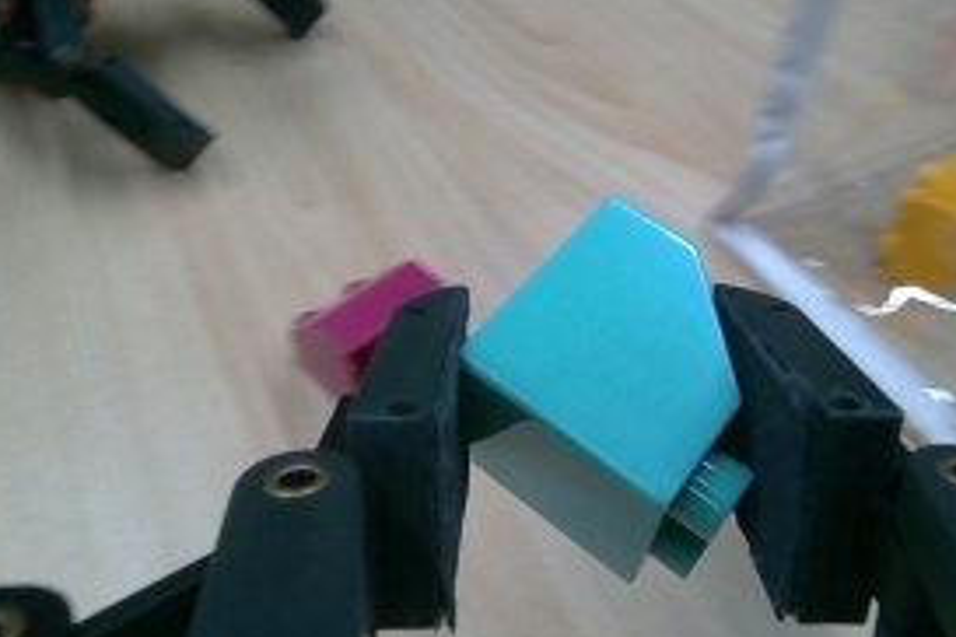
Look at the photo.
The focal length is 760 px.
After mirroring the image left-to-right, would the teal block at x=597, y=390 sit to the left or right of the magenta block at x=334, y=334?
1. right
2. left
2
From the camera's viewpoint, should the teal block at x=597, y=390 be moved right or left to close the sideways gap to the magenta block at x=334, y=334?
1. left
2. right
1
